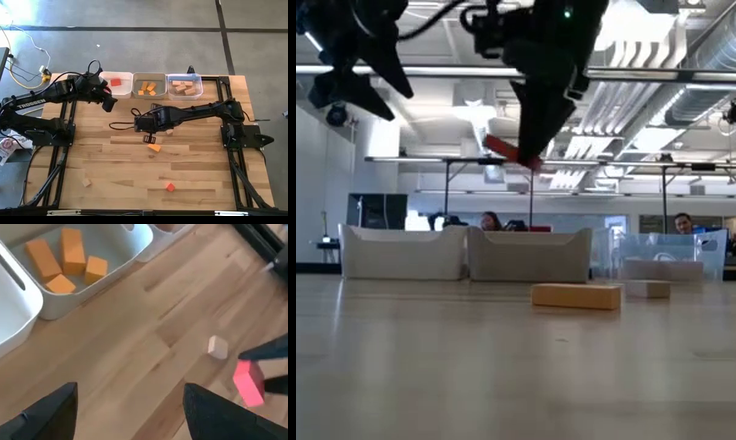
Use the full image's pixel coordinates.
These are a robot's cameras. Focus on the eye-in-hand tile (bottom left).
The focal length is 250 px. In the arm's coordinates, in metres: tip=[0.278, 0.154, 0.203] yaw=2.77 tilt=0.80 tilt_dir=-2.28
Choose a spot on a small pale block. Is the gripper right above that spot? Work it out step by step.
Small pale block: at (218, 346)
Going straight down, the gripper lands at: (62, 434)
Gap right in the picture ≈ 0.244 m
Gap up in the picture ≈ 0.143 m
Picture right, in the arm's axes = (cos(yaw), sin(yaw)) = (cos(2.77), sin(2.77)) = (-0.932, 0.363)
Picture up, in the arm's axes = (-sin(yaw), cos(yaw)) = (-0.363, -0.932)
Move = gap right · picture right + gap up · picture up = 0.244 · (-0.932, 0.363) + 0.143 · (-0.363, -0.932) = (-0.279, -0.045) m
Target = tip + move = (0.278, 0.154) + (-0.279, -0.045) = (-0.001, 0.109) m
Distance to move = √((-0.279)² + (-0.045)²) = 0.283 m
Lined up (within 0.02 m)? 0.283 ≥ 0.02, so no
